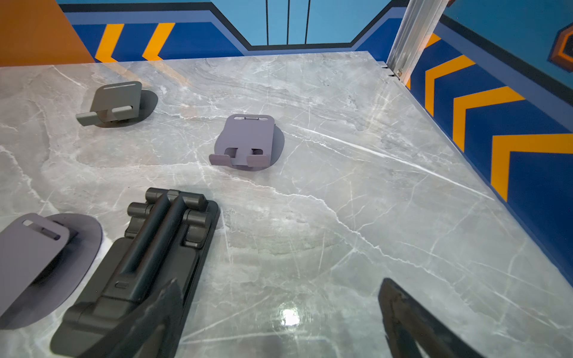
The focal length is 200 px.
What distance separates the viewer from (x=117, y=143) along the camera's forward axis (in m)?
0.249

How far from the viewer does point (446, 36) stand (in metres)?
0.314

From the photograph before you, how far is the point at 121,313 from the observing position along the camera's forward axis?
125 millimetres

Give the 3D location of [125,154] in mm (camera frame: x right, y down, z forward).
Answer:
(-183, -22, 238)

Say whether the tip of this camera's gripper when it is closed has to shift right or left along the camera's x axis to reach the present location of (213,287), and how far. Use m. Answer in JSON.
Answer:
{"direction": "left", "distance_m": 0.054}

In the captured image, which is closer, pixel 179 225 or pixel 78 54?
pixel 179 225

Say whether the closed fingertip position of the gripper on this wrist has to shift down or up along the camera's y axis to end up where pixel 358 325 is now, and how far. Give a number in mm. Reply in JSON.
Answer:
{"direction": "down", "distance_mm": 52}

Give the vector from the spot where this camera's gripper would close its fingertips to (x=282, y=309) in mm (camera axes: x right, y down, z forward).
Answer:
(1, 44, 56)

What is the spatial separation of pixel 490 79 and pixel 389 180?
0.199 m

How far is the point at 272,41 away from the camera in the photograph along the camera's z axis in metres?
0.380

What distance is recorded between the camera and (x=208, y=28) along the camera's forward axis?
35.5cm

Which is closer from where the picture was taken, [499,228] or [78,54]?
[499,228]

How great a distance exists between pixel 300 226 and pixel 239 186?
7.6 cm

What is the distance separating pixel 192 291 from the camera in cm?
15.4

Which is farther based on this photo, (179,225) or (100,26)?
(100,26)

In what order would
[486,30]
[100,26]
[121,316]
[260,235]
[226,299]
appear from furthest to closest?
[100,26], [486,30], [260,235], [226,299], [121,316]

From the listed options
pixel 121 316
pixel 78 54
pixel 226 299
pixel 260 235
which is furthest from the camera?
pixel 78 54

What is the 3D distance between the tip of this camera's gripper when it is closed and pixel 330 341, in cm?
8.2

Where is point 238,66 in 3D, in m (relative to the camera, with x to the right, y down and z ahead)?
(-0.077, -0.182, 0.365)

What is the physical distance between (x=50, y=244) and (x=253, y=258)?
0.159 metres

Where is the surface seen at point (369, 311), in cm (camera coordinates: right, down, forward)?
(6.7, 9.6, 15.1)

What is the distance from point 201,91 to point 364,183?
10.67 inches

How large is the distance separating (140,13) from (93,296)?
1.278ft

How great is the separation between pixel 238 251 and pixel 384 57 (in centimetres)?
46.1

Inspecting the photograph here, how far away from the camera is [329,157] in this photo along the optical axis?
240 mm

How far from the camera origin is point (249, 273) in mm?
166

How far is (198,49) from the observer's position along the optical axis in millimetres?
378
